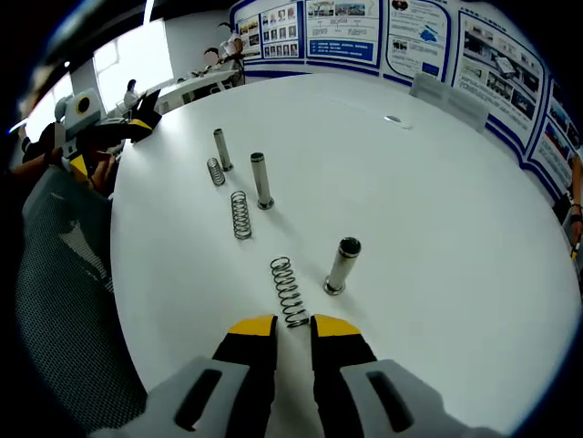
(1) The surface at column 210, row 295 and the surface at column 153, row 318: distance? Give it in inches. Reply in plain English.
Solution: The surface at column 210, row 295 and the surface at column 153, row 318 sit about 2.5 in from each other.
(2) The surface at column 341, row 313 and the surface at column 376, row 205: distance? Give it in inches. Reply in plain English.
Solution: The surface at column 341, row 313 and the surface at column 376, row 205 sit about 4.7 in from each other.
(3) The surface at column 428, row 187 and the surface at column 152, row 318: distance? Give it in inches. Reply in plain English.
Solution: The surface at column 428, row 187 and the surface at column 152, row 318 sit about 13.5 in from each other.
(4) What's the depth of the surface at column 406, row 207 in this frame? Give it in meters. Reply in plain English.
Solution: The camera is separated from the surface at column 406, row 207 by 0.188 m.
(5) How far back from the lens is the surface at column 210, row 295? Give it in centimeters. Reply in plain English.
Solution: Relative to the camera, the surface at column 210, row 295 sits at a depth of 13.5 cm.
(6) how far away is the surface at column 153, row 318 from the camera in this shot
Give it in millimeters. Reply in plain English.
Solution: The distance between the lens and the surface at column 153, row 318 is 117 mm.
